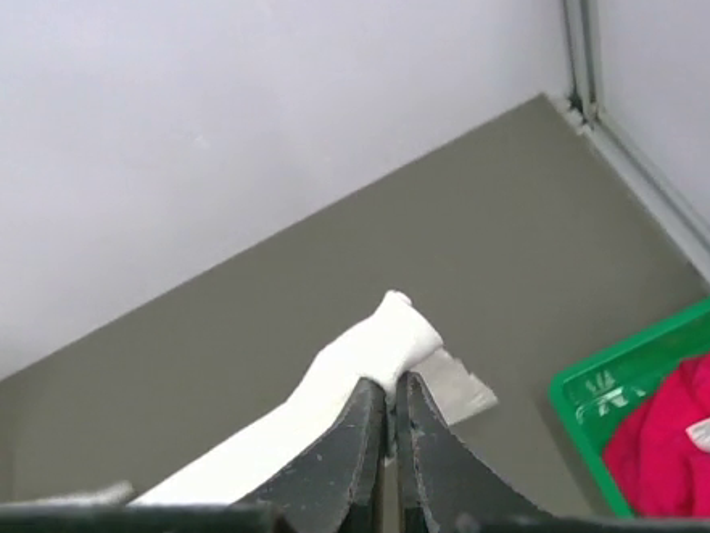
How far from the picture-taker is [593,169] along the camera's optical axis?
2.266 ft

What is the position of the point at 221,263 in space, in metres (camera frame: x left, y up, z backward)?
(0.169, 0.003, -0.826)

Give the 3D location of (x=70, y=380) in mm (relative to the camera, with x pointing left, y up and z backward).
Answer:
(357, -145, -816)

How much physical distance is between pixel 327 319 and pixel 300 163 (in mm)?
186

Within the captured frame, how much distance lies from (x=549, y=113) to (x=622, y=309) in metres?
0.285

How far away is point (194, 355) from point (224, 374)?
0.055m

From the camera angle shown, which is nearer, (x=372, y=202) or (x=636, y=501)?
(x=636, y=501)

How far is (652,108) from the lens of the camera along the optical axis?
0.648m

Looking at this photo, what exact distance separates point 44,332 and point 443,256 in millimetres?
513

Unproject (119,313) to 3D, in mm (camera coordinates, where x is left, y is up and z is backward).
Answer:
(301, -61, -837)

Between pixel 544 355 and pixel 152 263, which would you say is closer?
pixel 544 355

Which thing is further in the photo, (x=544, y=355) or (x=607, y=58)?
(x=607, y=58)

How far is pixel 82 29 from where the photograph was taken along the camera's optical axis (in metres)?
0.576

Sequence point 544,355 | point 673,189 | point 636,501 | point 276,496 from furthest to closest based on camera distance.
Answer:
point 673,189
point 544,355
point 636,501
point 276,496

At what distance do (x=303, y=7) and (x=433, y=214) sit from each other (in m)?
0.263

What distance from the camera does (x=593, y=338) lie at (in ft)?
1.918

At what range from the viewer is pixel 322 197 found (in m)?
0.797

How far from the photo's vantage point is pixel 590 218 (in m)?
0.659

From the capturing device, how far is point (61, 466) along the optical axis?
748 mm

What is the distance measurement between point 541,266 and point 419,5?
0.296 m

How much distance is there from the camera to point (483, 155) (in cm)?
76.0

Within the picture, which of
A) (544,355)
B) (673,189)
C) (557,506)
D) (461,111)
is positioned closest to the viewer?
(557,506)

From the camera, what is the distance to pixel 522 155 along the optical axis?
29.06 inches
